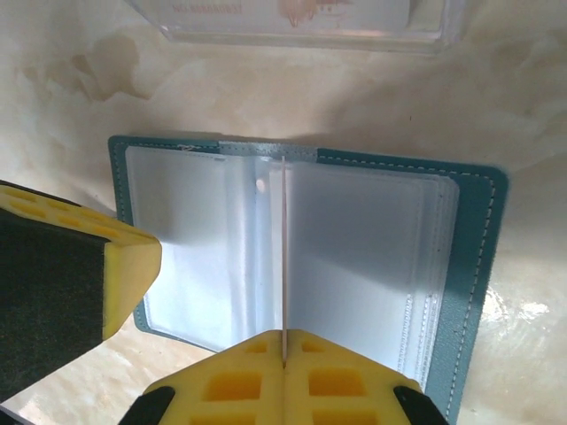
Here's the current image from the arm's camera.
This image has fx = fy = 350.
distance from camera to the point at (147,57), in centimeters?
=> Looks like 14.3 cm.
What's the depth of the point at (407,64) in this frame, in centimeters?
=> Roughly 10.7 cm.
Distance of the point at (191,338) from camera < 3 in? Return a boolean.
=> false
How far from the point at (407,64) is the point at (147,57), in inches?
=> Around 4.1 in, point to point.
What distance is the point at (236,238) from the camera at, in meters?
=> Close to 0.145 m.
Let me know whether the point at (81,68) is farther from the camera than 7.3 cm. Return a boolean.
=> true
